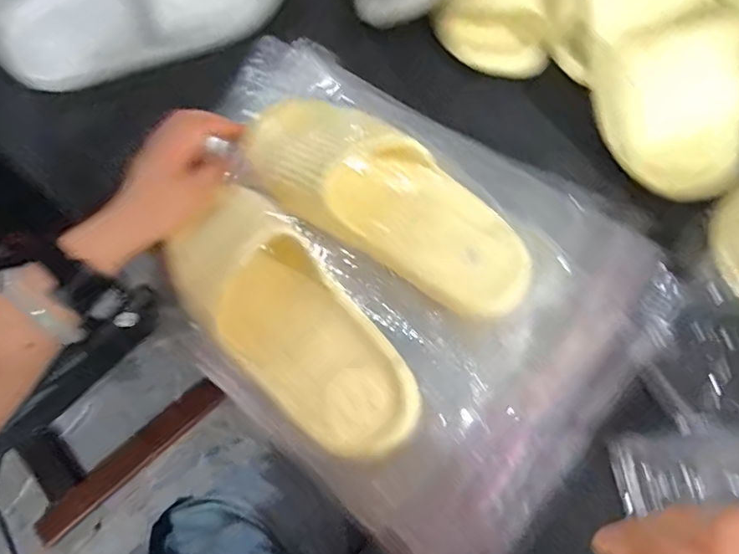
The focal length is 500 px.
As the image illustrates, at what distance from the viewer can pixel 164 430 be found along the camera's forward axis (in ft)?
3.78

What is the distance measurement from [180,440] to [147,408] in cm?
14.7

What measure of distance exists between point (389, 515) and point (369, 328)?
0.430 feet

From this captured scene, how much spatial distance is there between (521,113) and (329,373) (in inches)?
11.57

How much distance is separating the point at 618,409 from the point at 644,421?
0.02 m

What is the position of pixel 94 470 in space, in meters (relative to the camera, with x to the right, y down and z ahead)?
(-0.605, 0.435, 1.139)

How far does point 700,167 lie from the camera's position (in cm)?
38.9

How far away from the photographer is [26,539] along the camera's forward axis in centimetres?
109.8

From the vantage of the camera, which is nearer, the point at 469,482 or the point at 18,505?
the point at 469,482

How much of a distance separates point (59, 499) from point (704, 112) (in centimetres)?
133.3

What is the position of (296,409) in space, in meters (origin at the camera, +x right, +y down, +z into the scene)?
(-0.051, 0.097, 0.362)

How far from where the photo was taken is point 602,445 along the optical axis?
1.145 ft

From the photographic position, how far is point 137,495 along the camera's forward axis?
1119 mm

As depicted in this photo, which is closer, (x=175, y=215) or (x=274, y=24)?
(x=175, y=215)

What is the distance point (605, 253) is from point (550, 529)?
8.37 inches

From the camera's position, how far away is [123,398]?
1216mm

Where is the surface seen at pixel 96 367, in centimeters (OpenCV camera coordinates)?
(-44.5, 15.3, 85.2)

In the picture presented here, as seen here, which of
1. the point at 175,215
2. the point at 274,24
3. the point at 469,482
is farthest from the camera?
the point at 274,24

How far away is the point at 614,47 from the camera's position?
15.60 inches

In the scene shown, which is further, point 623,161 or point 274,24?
point 274,24

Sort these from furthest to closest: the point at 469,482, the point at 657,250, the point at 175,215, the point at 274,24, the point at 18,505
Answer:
the point at 18,505 → the point at 274,24 → the point at 175,215 → the point at 657,250 → the point at 469,482

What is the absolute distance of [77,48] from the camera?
50.4 cm

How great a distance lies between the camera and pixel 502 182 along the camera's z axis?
1.363 feet
